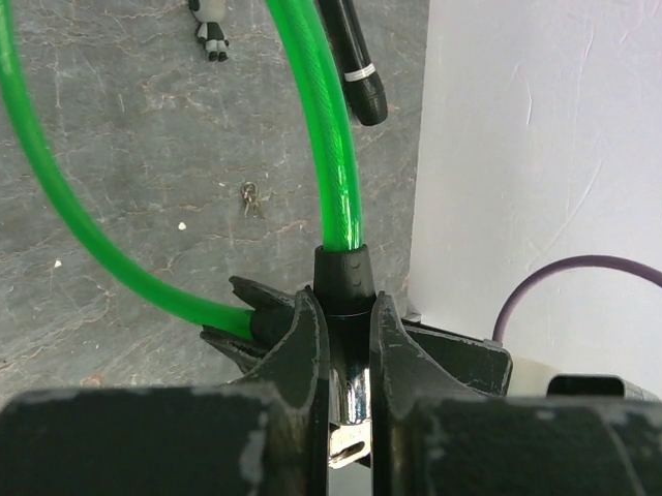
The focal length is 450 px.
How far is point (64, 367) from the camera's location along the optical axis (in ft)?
1.019

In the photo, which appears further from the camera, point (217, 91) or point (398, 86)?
point (398, 86)

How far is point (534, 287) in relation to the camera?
2.294 feet

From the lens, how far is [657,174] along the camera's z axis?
0.601 metres

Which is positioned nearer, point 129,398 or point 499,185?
point 129,398

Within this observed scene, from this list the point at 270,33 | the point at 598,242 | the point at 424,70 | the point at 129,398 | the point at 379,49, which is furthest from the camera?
the point at 424,70

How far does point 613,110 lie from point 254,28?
0.526 metres

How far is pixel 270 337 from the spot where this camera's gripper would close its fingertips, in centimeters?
3.6

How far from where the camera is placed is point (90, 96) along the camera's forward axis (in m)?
0.307

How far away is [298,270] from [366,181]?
0.181 meters

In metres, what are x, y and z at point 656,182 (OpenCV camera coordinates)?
(0.461, -0.093, 0.602)

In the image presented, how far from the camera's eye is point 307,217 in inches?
20.26

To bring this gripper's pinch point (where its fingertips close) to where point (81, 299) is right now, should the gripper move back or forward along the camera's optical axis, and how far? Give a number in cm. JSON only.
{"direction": "forward", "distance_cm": 16.6}

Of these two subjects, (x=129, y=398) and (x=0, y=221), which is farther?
(x=0, y=221)

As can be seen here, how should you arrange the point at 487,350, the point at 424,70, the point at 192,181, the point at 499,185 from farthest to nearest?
the point at 424,70, the point at 499,185, the point at 192,181, the point at 487,350

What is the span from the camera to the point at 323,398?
0.227 feet

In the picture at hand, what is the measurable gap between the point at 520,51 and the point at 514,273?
356mm

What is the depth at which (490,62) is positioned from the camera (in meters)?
0.718

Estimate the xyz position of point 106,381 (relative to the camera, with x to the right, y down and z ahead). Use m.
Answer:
(-0.163, 0.098, 0.335)

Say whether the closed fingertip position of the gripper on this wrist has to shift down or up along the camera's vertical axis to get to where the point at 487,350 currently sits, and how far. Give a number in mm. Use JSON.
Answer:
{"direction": "down", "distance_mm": 26}

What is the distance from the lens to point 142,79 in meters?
0.335

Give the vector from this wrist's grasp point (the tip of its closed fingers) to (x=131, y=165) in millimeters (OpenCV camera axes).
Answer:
(-152, -79, 186)

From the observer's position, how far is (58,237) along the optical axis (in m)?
0.299

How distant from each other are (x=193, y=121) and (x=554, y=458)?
0.386 m

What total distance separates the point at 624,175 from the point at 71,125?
67.8 centimetres

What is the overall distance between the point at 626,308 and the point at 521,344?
164 mm

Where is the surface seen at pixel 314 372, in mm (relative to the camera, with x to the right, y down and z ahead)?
(-3, 23, 84)
